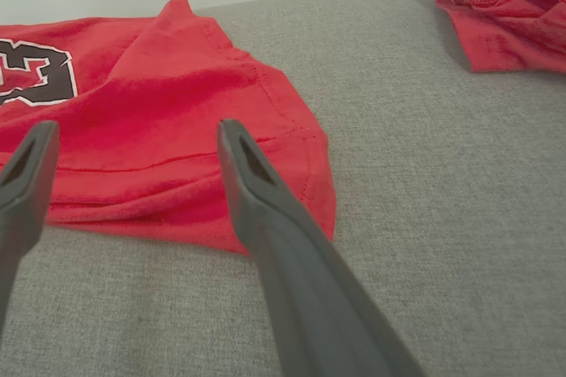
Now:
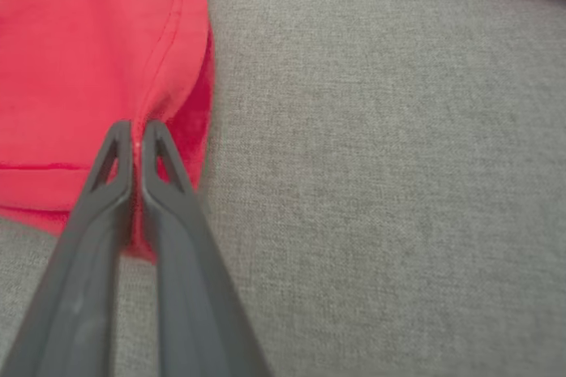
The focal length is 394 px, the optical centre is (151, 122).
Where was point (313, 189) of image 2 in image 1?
[368, 275]
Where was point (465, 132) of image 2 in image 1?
[489, 207]
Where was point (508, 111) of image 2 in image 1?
[520, 184]
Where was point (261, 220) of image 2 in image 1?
hidden
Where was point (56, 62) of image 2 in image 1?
[95, 164]
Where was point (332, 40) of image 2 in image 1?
[350, 127]
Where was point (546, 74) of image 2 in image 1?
[545, 147]
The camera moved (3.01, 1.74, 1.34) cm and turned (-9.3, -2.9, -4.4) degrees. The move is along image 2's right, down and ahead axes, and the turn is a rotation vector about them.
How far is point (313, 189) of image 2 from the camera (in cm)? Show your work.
In image 1: (368, 275)
Lens distortion: small
Without the rotation = (368, 275) rotated by (9.3, 2.9, 4.4) degrees = (373, 225)
Parallax in x = 373 - 313 = 60 px
Pixels from centre = 373 - 151 = 222 px
Depth = (focal length * move right - pixels from centre * move ahead) / parallax = (394 * 3.01 - 222 * 1.34) / 60 = (1185.94 - 297.48) / 60 = 888.46 / 60 = 14.8 cm
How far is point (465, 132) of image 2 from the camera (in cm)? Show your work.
In image 1: (489, 207)
Lens distortion: too large to triangulate
Depth by eye ~ 14.4 cm
